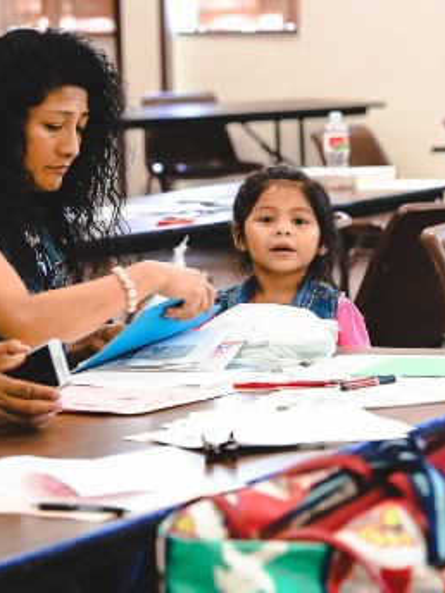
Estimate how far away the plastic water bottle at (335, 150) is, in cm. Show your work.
Edges: (334, 111), (338, 188)
Physical size ≈ 29.5 cm
Size in pixels = √((338 − 334)² + (188 − 111)²) = 77 px
Focal length ≈ 2710 px
Distance = focal length × physical size ÷ size in pixels = 2710 × 29.5 ÷ 77 = 1038.2 cm
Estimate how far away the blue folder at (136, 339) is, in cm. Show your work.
Edges: (73, 369), (218, 311)
Physical size ≈ 26.2 cm
Size in pixels = √((218 − 73)² + (369 − 311)²) = 156 px
Distance = focal length × physical size ÷ size in pixels = 2710 × 26.2 ÷ 156 = 455.1 cm
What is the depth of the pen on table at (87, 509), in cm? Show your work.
Edges: (35, 505), (127, 512)
Physical size ≈ 10.3 cm
Size in pixels = √((127 − 35)² + (512 − 505)²) = 92 px
Distance = focal length × physical size ÷ size in pixels = 2710 × 10.3 ÷ 92 = 303.4 cm
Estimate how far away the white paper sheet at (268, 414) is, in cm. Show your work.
Edges: (127, 438), (411, 429)
Physical size ≈ 38.7 cm
Size in pixels = √((411 − 127)² + (438 − 429)²) = 284 px
Distance = focal length × physical size ÷ size in pixels = 2710 × 38.7 ÷ 284 = 369.3 cm
